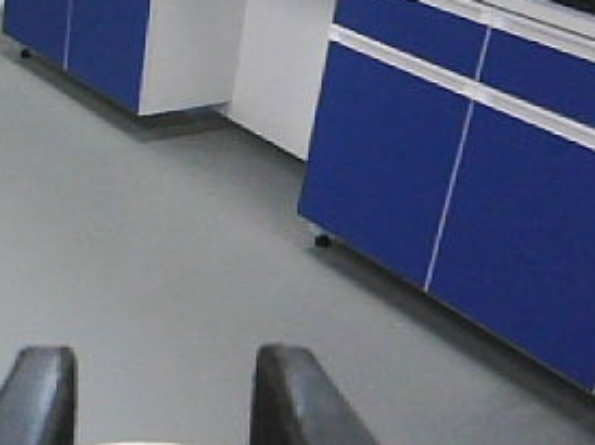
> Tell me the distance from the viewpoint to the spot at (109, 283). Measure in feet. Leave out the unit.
7
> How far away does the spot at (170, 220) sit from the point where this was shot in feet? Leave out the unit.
8
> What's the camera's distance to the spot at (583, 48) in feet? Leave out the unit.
6
